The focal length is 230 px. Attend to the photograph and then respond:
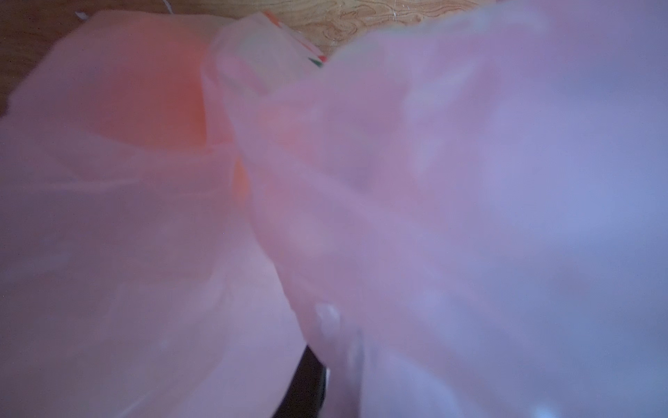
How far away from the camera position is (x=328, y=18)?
0.229 meters

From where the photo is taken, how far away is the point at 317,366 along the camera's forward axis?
0.072 m

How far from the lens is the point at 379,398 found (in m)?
0.061

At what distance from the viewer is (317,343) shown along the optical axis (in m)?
0.079

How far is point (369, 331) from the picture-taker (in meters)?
0.089

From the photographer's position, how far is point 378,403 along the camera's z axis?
0.198ft

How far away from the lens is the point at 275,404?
0.494 feet

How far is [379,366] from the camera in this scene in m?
0.071

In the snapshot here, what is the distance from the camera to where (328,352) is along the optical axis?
7.7cm
